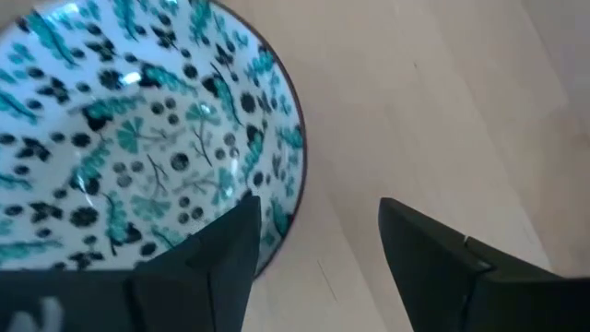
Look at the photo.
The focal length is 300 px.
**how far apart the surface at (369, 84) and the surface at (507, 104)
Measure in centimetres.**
~7.9 centimetres

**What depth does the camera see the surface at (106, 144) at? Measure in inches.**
About 5.7 inches.

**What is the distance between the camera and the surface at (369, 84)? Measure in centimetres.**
Maybe 16.8 centimetres.

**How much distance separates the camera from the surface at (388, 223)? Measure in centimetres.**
That's 9.8 centimetres.

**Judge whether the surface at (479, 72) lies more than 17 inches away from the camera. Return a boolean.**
false

